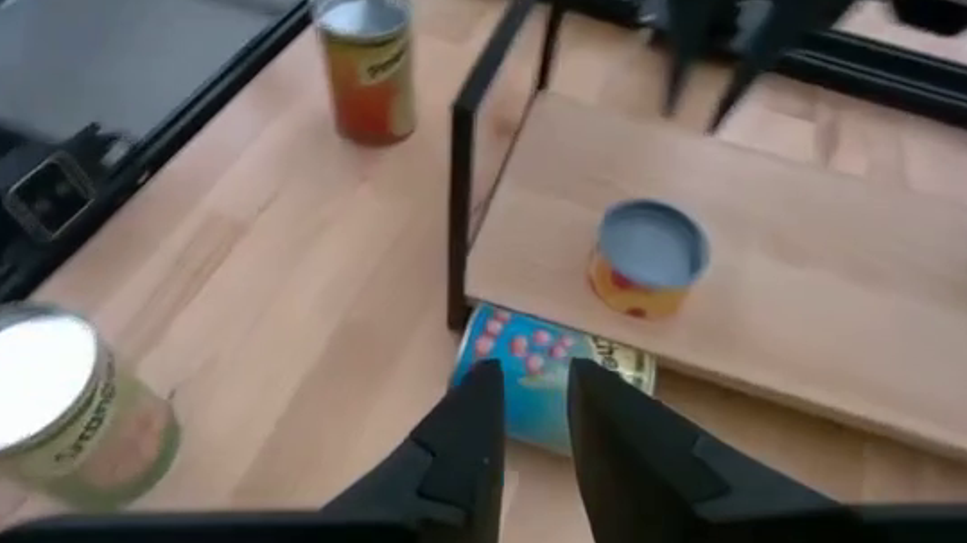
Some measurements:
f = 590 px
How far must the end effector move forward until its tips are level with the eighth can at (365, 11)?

34.1cm or so.

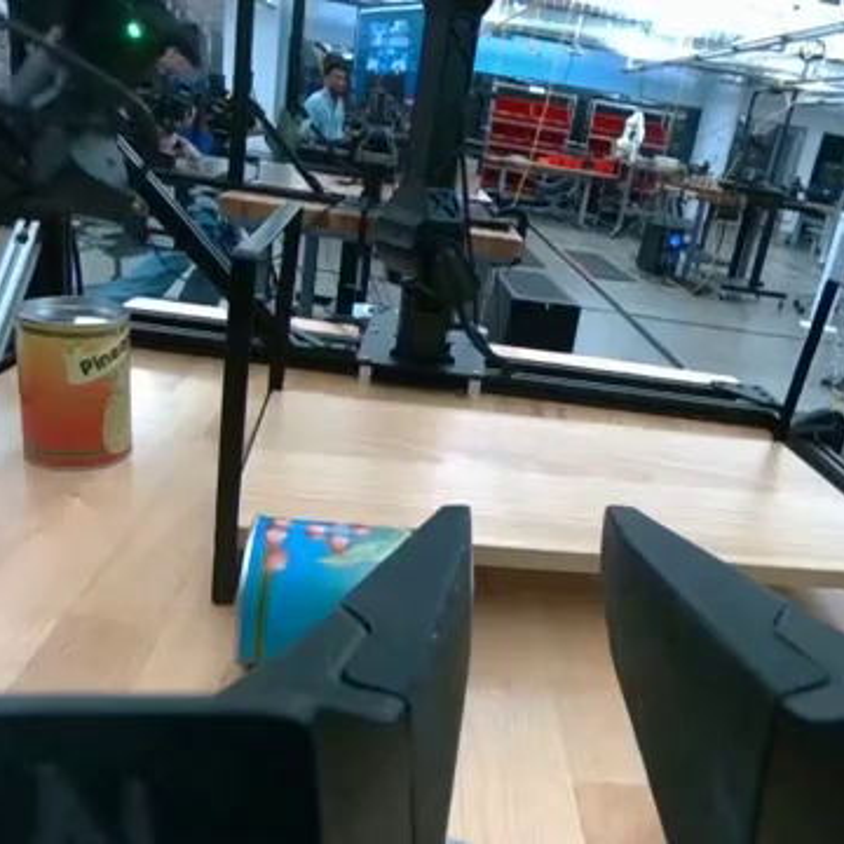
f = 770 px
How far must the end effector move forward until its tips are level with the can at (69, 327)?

35.3cm or so.

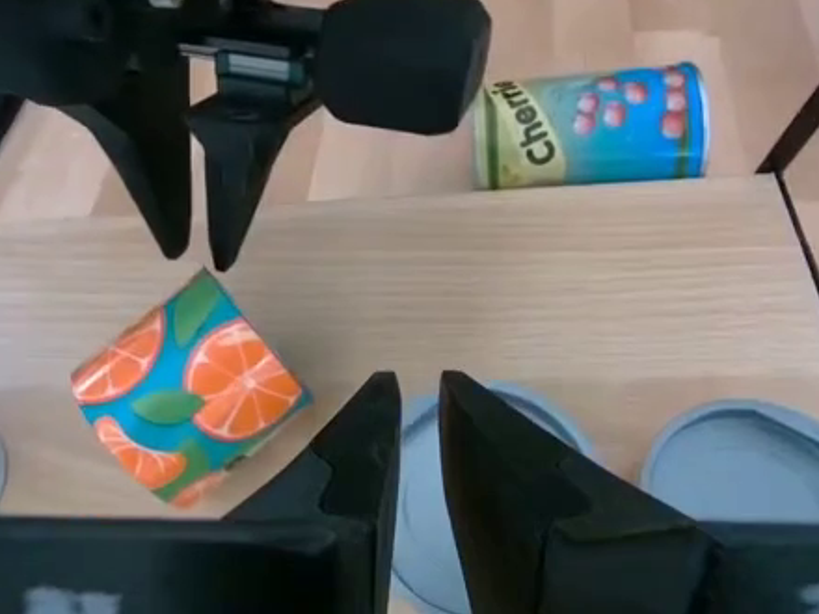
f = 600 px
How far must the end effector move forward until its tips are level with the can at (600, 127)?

17.4cm or so.

